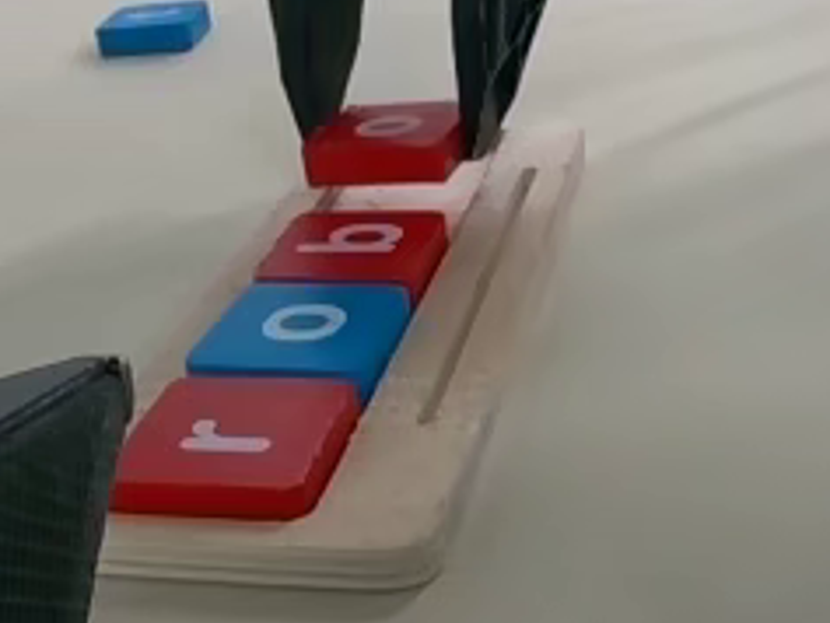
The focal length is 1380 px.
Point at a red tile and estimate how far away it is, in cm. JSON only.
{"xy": [397, 250], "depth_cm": 25.3}
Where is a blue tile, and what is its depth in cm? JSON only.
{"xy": [316, 330], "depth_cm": 22.8}
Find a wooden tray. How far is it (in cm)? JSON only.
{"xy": [379, 533], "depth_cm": 18.2}
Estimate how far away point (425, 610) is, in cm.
17.7
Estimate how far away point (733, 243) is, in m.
0.268
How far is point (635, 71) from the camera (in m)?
0.369
